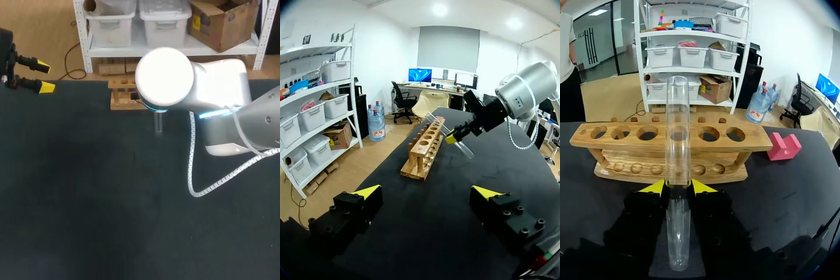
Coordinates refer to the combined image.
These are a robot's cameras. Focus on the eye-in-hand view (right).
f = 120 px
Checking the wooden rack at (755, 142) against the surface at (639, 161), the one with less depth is the wooden rack at (755, 142).
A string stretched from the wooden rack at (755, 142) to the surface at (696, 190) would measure 0.078 metres.
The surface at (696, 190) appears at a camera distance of 0.085 metres.
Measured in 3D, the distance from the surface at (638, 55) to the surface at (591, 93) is 1.952 metres.
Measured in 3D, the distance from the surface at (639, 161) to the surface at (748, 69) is 1.655 metres.
